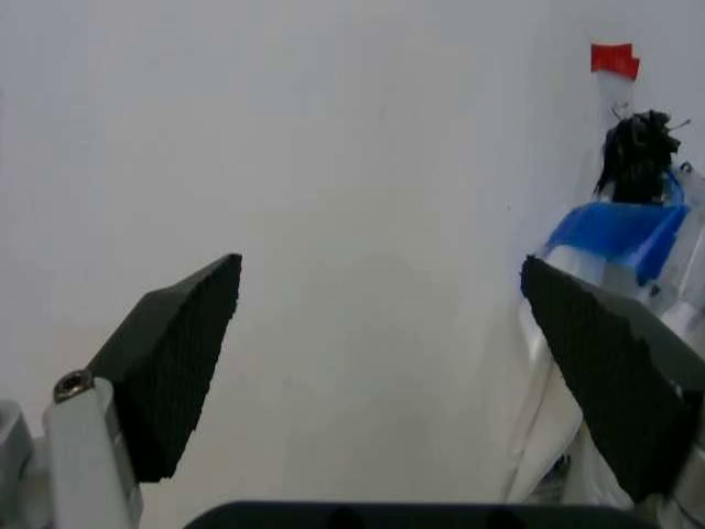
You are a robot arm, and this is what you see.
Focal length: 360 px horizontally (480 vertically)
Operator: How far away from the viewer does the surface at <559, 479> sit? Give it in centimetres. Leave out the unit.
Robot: 43.8
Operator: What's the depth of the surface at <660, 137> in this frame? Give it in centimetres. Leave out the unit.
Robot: 40.1
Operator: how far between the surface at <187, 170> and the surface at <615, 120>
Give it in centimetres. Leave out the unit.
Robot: 52.1
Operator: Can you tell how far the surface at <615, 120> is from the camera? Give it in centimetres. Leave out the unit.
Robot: 44.0
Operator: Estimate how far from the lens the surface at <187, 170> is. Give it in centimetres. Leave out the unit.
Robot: 42.4
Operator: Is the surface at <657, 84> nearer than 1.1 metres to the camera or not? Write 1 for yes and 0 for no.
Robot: 1
